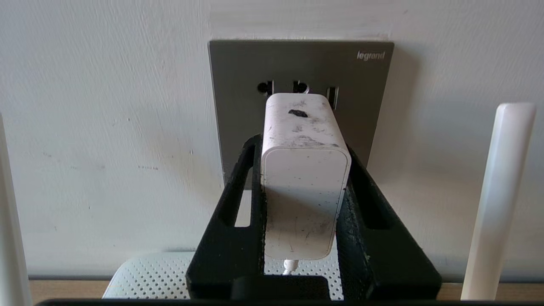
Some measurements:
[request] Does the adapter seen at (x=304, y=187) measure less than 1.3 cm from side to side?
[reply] No
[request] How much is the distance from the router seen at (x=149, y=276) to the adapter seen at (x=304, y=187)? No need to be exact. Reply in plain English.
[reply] The adapter seen at (x=304, y=187) lies at a distance from the router seen at (x=149, y=276) of about 17 cm.
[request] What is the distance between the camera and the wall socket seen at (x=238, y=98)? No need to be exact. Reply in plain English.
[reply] In this image, the depth of the wall socket seen at (x=238, y=98) is roughly 16 cm.
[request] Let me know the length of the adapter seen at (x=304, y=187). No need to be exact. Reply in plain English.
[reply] The estimate for the length of the adapter seen at (x=304, y=187) is 7 cm.
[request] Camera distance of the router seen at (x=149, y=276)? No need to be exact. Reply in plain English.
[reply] The router seen at (x=149, y=276) appears at a camera distance of 21 cm.
